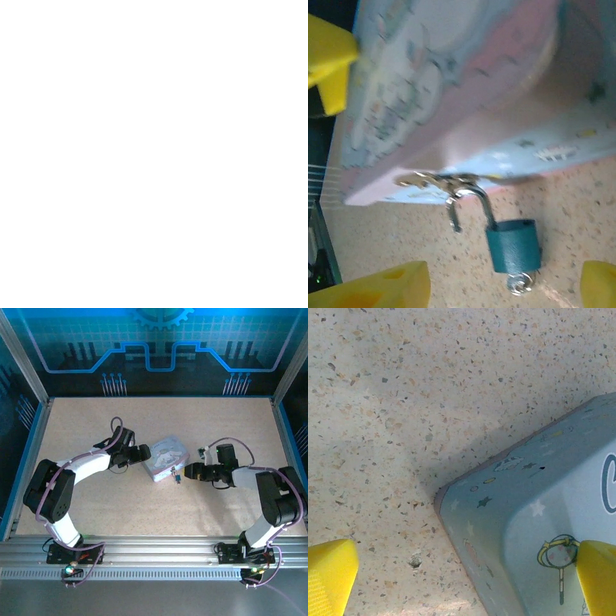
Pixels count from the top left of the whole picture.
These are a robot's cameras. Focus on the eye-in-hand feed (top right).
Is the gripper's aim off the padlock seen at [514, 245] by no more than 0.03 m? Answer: yep
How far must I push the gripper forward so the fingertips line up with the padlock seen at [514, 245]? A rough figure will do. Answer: 0.03 m
